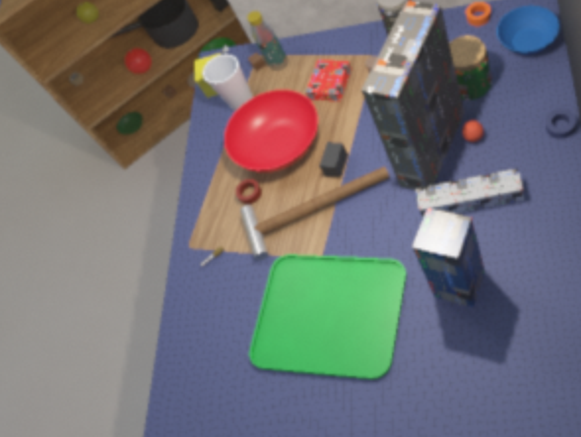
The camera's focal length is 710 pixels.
- Is the cup at <231, 87> at less than 0.72 meters from the camera?
= No.
- Find the depth of the spot at pixel <188, 252>. I need it in m. Digits only.
= 1.40
- closer to camera: the bowl at <526, 30> or the box at <416, 95>?
= box
